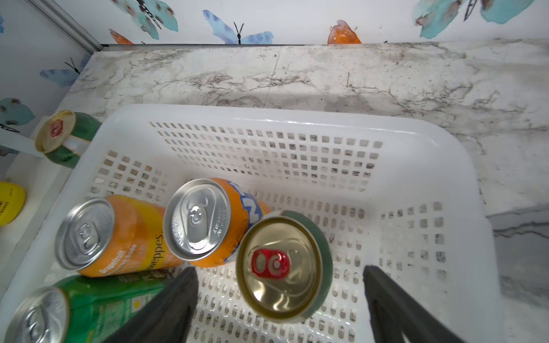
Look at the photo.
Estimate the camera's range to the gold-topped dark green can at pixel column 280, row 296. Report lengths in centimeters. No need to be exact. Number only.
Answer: 11
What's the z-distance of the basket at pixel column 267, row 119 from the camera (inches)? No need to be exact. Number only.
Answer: 7
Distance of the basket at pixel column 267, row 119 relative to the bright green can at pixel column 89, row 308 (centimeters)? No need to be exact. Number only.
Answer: 19
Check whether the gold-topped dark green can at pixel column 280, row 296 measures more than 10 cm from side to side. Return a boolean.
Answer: False
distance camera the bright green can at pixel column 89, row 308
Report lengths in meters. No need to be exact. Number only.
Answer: 0.14
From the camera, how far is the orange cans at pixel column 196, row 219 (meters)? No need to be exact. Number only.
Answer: 0.14
